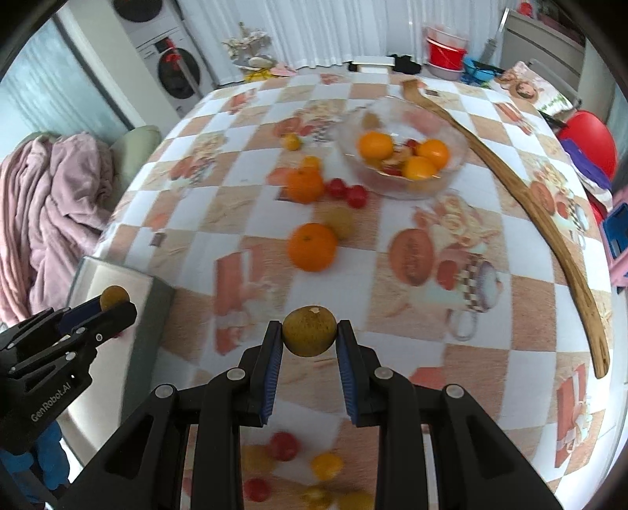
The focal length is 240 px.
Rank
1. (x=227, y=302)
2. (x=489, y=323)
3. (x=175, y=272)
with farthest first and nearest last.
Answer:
(x=175, y=272)
(x=227, y=302)
(x=489, y=323)

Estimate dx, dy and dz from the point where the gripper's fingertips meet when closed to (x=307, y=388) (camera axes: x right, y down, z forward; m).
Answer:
(-0.001, 0.052, 0.033)

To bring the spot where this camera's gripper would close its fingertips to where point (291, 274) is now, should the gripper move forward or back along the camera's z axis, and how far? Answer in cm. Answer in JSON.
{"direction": "forward", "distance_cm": 7.4}

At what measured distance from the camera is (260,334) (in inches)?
7.36

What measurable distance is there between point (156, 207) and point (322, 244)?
0.270 m

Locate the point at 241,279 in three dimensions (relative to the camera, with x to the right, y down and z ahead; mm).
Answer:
(-60, 10, 212)

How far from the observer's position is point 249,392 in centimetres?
7.0

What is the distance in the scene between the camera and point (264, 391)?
2.70 inches

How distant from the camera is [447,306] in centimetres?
16.3

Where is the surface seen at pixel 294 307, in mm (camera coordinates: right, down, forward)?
(-11, 31, 191)

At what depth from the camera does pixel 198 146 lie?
13.18 inches

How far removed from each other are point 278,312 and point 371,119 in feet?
0.731

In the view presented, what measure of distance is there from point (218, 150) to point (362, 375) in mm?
354

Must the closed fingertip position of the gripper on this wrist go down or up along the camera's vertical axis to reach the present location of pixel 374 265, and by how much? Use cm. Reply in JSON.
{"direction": "up", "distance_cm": 3.8}

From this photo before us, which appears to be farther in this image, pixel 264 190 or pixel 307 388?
pixel 264 190

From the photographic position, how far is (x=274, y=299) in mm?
197

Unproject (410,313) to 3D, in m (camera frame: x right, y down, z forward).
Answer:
(0.077, 0.034, 0.168)

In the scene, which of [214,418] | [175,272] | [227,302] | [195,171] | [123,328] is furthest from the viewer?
[195,171]

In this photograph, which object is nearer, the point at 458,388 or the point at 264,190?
the point at 458,388

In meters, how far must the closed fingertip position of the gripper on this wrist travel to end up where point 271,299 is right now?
0.076

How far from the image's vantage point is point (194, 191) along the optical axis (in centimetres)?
28.4

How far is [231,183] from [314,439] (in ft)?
0.913

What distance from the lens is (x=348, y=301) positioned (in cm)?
18.3

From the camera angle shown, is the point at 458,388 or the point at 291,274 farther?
the point at 291,274

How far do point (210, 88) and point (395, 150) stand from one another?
2.496 meters

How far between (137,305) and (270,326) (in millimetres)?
211

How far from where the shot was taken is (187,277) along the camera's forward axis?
22.7cm
